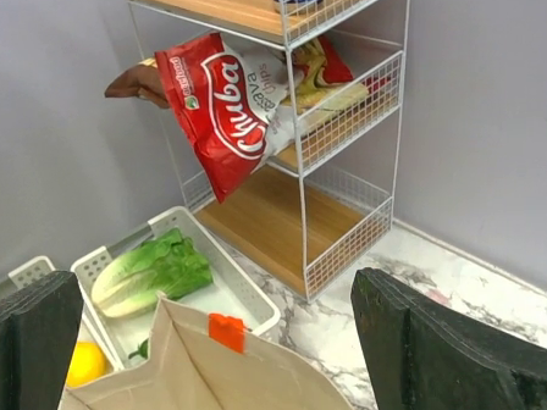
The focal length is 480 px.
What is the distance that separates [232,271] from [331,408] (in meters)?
0.353

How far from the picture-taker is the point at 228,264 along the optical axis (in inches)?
27.78

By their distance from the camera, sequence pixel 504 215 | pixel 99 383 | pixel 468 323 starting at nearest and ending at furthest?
pixel 468 323, pixel 99 383, pixel 504 215

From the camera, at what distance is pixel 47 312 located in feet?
0.380

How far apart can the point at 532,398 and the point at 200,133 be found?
1.621 feet

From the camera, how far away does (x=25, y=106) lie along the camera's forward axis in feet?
2.162

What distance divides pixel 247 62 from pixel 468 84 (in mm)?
260

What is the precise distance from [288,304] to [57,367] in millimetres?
622

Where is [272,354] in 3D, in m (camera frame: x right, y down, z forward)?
(-0.001, 0.125, 0.399)

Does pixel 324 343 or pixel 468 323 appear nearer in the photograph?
pixel 468 323

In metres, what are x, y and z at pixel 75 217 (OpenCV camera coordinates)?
(-0.341, 0.022, 0.799)

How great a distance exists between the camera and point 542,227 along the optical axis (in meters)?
0.635

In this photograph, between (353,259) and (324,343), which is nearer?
(324,343)

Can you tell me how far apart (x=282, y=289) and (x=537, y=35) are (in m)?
0.465

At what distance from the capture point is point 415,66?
0.614 meters

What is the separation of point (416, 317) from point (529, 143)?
550 millimetres

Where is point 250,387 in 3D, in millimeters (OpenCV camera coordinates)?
(-22, 178, 460)

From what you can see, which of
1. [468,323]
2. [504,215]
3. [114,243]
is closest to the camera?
[468,323]

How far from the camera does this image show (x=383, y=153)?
73.6 centimetres

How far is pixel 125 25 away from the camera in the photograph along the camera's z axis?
0.722 m

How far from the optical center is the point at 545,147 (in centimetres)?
56.5

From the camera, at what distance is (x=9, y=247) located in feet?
2.396
